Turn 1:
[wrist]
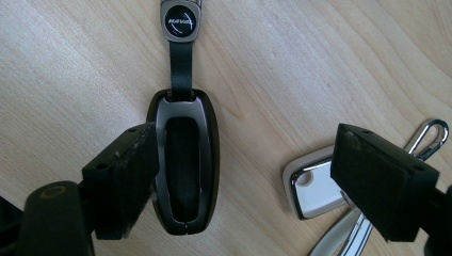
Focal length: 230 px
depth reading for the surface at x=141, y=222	5.8 inches
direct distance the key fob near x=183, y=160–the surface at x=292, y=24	3.9 inches
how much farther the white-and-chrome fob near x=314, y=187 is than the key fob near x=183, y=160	0.9 inches
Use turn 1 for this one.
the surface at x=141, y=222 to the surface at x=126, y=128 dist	2.4 inches
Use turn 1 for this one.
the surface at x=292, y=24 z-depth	5.3 inches
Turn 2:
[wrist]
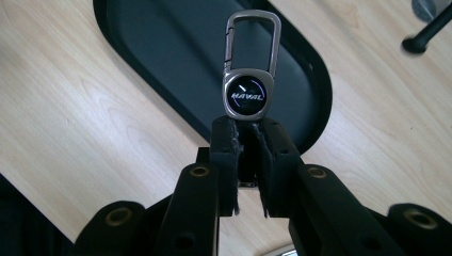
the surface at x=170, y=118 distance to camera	10.7 inches
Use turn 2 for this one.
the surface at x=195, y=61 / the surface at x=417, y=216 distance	9.9 inches
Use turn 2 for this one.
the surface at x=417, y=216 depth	2.3 inches
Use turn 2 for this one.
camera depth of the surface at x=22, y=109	10.4 inches
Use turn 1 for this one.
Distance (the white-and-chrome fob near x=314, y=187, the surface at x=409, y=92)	3.6 inches
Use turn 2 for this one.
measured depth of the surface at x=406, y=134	11.3 inches
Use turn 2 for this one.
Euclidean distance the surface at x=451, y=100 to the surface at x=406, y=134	2.9 inches
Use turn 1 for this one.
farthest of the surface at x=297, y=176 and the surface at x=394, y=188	the surface at x=297, y=176
